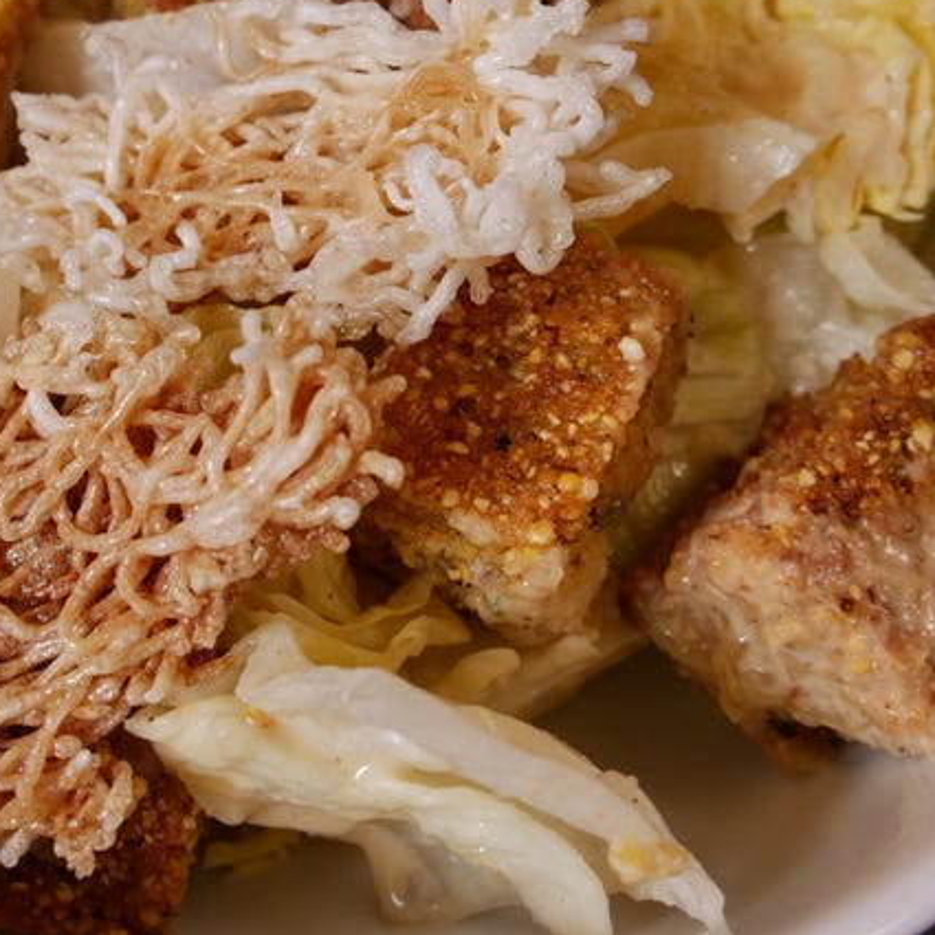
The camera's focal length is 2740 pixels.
> Determine the distance from the cornbread crouton at (881, 546) to the shredded cabbage at (423, 790). Answer in mm.
51 millimetres
> Is the spot at (502, 403) out past 500 millimetres from the camera? Reply YES or NO.
NO
> Find the distance between the shredded cabbage at (423, 790) and the camera. Answer in mm.
252 millimetres
> Could you estimate how far the cornbread crouton at (881, 546) is from the camera? Answer in mm.
265 millimetres
> How far is the spot at (469, 183) from where the picture was taken? Answer in mm.
266 millimetres
> Tell me how far it is between the spot at (20, 577) and the spot at (801, 643). Answer in mm.
75 millimetres
> What's the distance between the spot at (469, 183) and the spot at (502, 403)? Answer in mm.
22 millimetres
